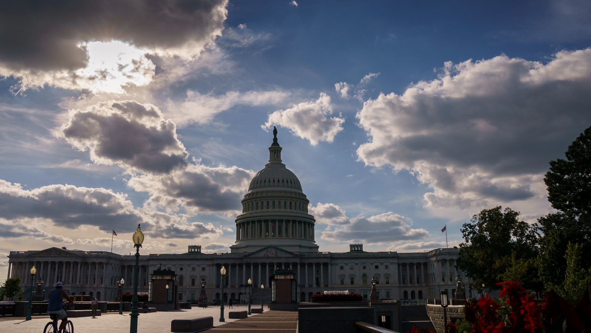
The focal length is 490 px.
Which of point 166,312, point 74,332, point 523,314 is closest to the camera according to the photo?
point 523,314

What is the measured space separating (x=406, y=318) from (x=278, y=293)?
1868 cm

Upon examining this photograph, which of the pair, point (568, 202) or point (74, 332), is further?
point (568, 202)

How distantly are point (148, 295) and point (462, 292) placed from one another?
46.7m

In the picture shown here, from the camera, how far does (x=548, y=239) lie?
5403cm

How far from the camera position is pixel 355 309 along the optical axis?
1380 centimetres

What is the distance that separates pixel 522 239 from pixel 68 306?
64890 mm

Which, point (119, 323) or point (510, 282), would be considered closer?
point (510, 282)

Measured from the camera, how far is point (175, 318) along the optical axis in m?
41.7

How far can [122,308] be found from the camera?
5672cm

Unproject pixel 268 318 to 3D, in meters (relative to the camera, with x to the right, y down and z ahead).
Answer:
(-2.40, 13.49, 43.47)

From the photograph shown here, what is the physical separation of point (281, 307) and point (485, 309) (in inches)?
2356

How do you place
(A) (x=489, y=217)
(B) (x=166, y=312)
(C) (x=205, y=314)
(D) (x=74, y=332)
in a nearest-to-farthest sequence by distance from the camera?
(D) (x=74, y=332), (C) (x=205, y=314), (B) (x=166, y=312), (A) (x=489, y=217)

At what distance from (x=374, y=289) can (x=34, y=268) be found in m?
41.1

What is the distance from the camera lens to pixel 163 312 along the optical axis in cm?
6044

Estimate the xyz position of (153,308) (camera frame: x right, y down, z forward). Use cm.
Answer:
(-1776, 1772, 6094)

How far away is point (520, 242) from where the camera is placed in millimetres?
76562

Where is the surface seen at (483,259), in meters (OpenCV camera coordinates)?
(30.06, 14.87, 78.12)

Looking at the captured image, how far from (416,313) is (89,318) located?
161ft

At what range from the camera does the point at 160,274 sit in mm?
69688

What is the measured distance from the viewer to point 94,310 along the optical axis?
1700 inches

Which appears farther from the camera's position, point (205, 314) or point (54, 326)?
point (205, 314)

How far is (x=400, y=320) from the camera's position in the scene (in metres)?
53.1
